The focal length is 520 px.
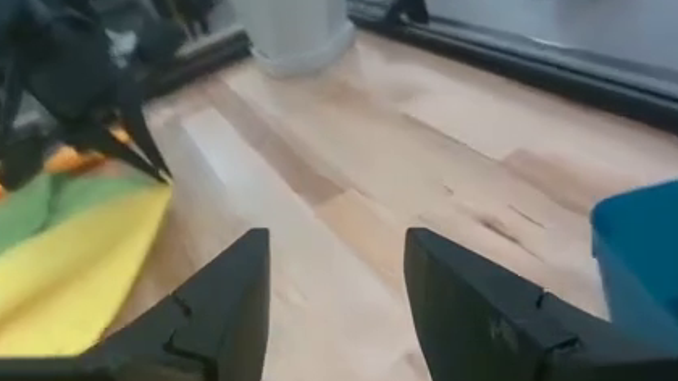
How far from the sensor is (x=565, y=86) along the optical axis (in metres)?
0.441

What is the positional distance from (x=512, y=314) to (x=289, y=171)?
390 mm

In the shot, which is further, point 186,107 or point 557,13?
point 557,13

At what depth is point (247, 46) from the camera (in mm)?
710

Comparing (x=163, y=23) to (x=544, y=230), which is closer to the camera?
(x=544, y=230)

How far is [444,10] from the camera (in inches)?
114.30

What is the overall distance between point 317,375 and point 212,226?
0.173 metres

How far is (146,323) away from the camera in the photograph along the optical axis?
65 millimetres

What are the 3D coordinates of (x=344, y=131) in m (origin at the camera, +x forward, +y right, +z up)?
(0.488, 0.004, 0.055)

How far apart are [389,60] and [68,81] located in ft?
1.137

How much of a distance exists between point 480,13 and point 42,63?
2686 millimetres

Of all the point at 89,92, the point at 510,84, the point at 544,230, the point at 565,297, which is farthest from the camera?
the point at 510,84

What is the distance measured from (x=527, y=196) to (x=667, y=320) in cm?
16.4

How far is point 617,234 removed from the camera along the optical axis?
0.856 ft

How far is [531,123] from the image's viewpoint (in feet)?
1.399

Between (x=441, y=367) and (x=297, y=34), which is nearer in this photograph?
(x=441, y=367)

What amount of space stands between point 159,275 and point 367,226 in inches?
6.25

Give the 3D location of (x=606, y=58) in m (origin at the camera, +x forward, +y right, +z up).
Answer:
(2.105, 1.029, 0.514)

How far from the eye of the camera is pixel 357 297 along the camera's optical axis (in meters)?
0.325

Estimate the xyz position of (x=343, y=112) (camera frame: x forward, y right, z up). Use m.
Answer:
(0.518, 0.003, 0.078)

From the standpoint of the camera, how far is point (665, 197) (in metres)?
0.255

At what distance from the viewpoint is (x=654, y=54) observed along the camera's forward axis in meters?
2.055

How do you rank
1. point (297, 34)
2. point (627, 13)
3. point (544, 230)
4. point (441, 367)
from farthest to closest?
point (627, 13) → point (297, 34) → point (544, 230) → point (441, 367)
